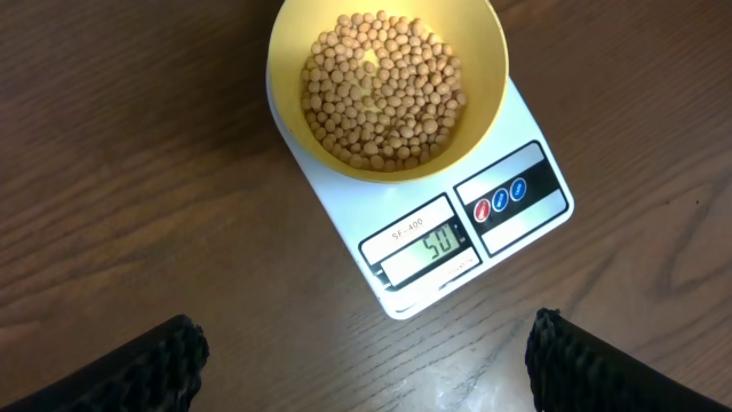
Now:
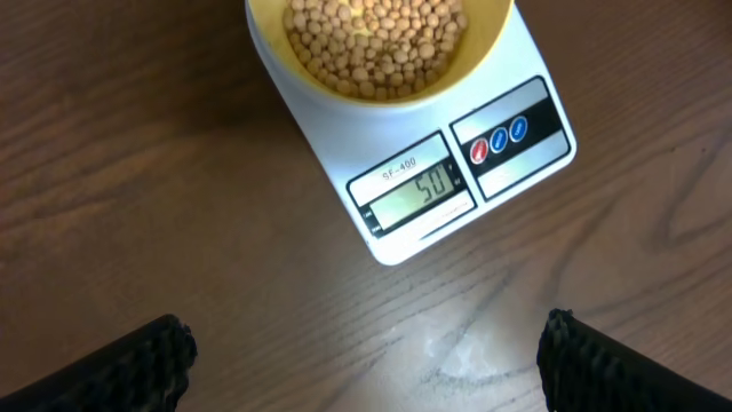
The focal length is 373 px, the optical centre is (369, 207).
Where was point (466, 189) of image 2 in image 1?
[471, 246]
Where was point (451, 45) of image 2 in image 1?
[452, 120]
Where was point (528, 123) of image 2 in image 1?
[527, 183]
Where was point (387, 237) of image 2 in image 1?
[397, 292]
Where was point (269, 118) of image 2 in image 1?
[286, 182]
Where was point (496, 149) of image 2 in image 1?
[498, 208]
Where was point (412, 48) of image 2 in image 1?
[417, 124]
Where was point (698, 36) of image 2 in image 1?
[682, 97]
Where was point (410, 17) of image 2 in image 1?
[414, 96]
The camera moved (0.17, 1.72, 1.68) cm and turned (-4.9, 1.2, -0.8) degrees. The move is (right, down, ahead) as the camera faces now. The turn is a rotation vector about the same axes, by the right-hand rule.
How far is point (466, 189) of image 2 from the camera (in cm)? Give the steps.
Same point in image 1: (471, 246)
Lens distortion: small
Without the rotation = (471, 246) rotated by (4.9, -1.2, 0.8) degrees = (462, 215)
Disparity in y = 215 - 189 = 26 px
Pixels from centre = 215 - 207 = 8 px
Depth = (focal length × move down - pixels from centre × move ahead) / disparity = (373 × 1.72 - 8 × 1.68) / 26 = (641.56 - 13.44) / 26 = 628.12 / 26 = 24.2 cm
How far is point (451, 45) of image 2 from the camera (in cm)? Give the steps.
Same point in image 1: (452, 120)
Lens distortion: small
Without the rotation = (452, 120) rotated by (4.9, -1.2, 0.8) degrees = (447, 87)
Disparity in y = 87 - 45 = 42 px
Pixels from centre = 87 - 207 = -120 px
Depth = (focal length × move down - pixels from centre × move ahead) / disparity = (373 × 1.72 - (-120) × 1.68) / 42 = (641.56 - (-201.6)) / 42 = 843.16 / 42 = 20.1 cm
